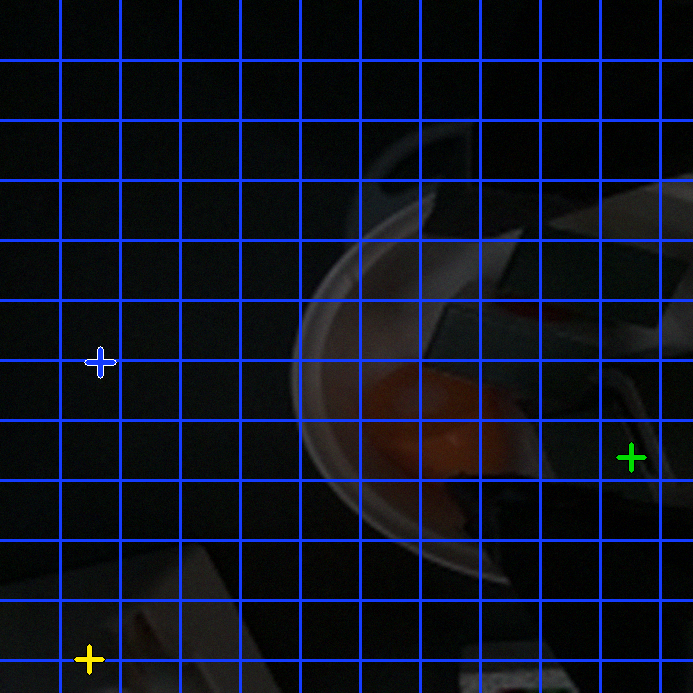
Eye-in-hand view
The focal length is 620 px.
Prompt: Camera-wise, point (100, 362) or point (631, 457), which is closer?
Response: point (631, 457)

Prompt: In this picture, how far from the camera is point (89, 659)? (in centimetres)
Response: 15.0 centimeters

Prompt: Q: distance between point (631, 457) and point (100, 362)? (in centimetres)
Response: 14.0 centimeters

